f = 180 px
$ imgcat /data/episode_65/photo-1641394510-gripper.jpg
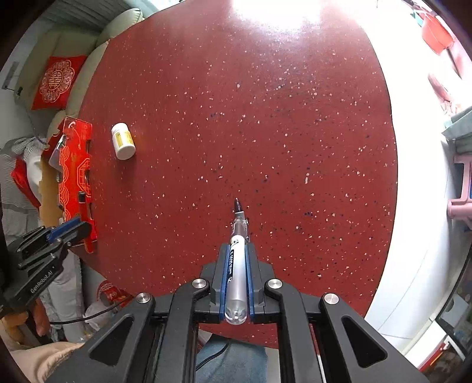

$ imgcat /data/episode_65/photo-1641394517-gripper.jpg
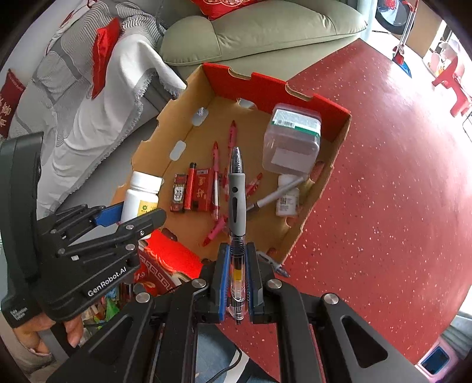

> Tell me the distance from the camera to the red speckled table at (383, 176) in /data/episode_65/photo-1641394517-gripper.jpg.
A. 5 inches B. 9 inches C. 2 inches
B
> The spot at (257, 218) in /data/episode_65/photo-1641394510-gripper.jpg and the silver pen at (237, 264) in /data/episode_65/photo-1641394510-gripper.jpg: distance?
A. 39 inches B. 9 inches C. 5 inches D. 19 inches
C
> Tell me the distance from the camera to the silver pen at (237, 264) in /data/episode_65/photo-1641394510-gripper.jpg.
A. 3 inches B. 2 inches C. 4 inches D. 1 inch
C
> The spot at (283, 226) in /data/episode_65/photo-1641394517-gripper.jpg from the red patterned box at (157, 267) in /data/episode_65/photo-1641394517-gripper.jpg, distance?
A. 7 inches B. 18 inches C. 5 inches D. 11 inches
A
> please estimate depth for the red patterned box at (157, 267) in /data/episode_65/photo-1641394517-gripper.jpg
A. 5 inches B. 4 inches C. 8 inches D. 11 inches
C
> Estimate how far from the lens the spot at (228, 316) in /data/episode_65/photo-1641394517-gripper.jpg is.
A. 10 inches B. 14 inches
A
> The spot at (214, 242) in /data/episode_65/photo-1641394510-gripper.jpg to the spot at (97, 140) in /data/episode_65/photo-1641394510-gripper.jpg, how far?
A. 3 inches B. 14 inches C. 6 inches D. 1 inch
B
